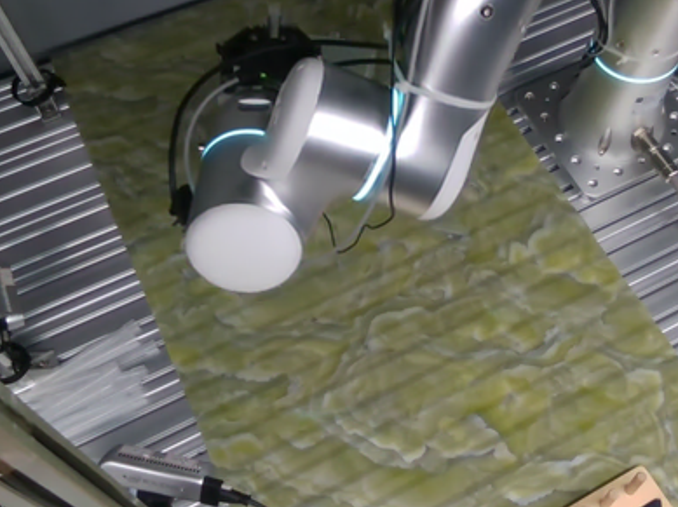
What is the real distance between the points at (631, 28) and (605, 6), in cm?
5.2
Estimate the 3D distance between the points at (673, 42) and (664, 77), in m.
0.071
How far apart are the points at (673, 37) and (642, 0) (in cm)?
7.2
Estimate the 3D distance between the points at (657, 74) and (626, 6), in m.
0.118
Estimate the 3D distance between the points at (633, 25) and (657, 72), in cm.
9.1
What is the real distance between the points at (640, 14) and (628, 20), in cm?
1.9
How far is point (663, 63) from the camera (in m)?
1.052
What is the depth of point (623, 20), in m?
1.007
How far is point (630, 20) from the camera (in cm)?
99.9
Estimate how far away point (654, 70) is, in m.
1.060
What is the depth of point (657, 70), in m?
1.062
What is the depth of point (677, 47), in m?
1.036
